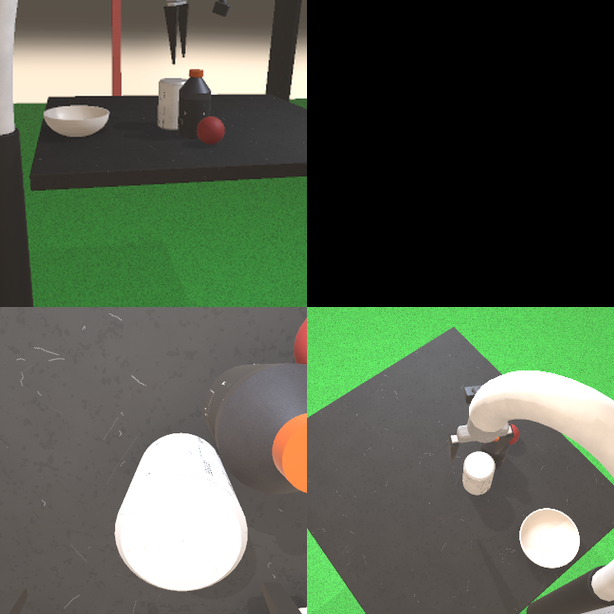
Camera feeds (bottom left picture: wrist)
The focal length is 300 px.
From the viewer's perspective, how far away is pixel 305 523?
0.271 meters

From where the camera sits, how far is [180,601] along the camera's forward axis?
0.309 meters

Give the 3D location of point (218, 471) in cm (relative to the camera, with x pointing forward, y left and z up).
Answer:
(18.3, -4.0, -0.7)

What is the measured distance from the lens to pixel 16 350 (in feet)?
0.810

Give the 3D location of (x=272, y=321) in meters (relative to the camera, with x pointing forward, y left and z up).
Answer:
(0.224, -0.090, 0.105)

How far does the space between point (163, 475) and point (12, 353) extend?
17.9cm

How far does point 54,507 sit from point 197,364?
0.609ft

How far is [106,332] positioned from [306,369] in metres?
0.158

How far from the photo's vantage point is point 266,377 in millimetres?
139

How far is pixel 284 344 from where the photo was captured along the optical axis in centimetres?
22.8

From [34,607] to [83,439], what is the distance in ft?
0.661

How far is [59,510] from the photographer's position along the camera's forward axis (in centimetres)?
28.9

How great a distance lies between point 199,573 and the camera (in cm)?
16.7

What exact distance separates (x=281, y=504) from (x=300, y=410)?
0.543 ft

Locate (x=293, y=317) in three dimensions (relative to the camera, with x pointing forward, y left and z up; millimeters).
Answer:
(221, -106, 108)

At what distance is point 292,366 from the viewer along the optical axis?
0.139m

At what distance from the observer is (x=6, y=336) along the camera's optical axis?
0.801ft
